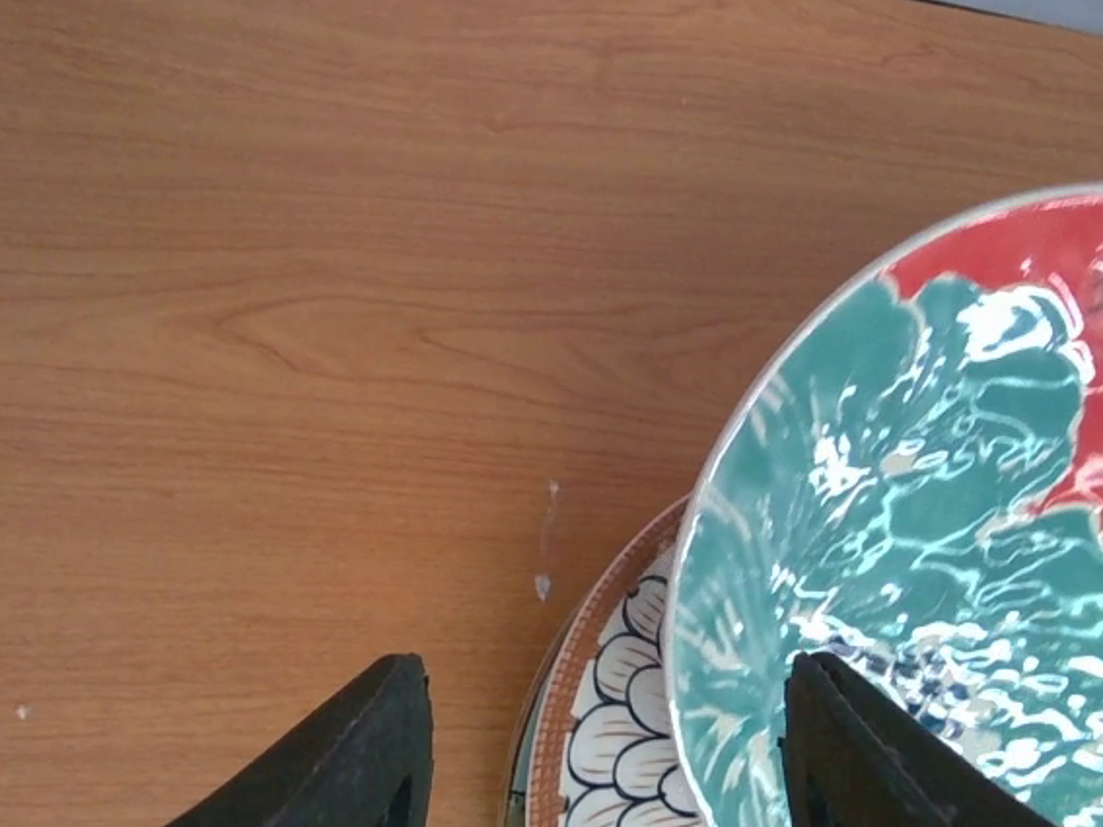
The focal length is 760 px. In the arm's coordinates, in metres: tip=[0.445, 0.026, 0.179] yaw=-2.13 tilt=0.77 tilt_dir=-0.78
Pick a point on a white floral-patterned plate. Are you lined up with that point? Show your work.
White floral-patterned plate: at (611, 810)
Where the gripper would land if lowered straight down: (501, 681)
Error right in the image ≈ 0.032 m
Error up in the image ≈ -0.036 m
Image right, in the arm's axes = (cos(yaw), sin(yaw)) = (cos(-2.13), sin(-2.13)) = (-0.531, -0.848)
Image up, in the arm's axes = (-sin(yaw), cos(yaw)) = (0.848, -0.531)
Move = error right · image right + error up · image up = 0.032 · (-0.531, -0.848) + (-0.036) · (0.848, -0.531) = (-0.048, -0.008) m
Target = tip + move = (0.445, 0.026) + (-0.048, -0.008) = (0.397, 0.018) m
Length of the move = √((-0.048)² + (-0.008)²) = 0.049 m
Lined up (within 0.02 m)? 0.049 ≥ 0.02, so no
